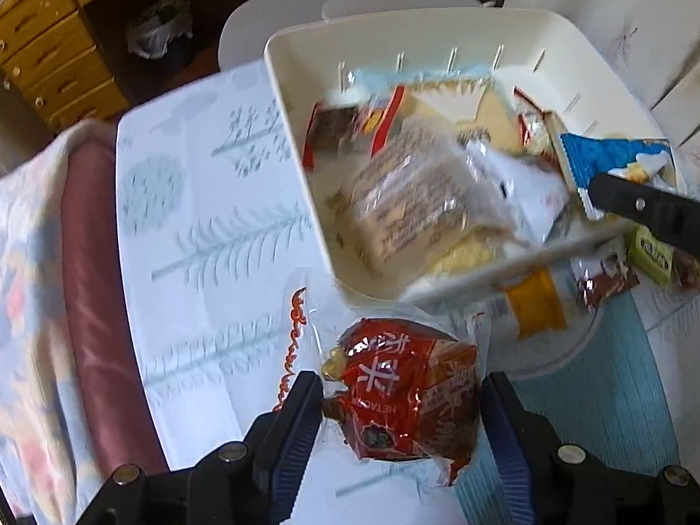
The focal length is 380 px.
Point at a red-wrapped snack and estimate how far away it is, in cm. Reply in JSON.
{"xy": [406, 398], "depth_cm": 10.1}
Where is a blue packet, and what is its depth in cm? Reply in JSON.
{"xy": [614, 157], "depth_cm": 17.1}
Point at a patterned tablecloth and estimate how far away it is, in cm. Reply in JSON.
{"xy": [204, 239], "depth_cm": 29.1}
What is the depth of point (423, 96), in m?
0.311
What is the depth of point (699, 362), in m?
0.310
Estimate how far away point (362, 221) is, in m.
0.260
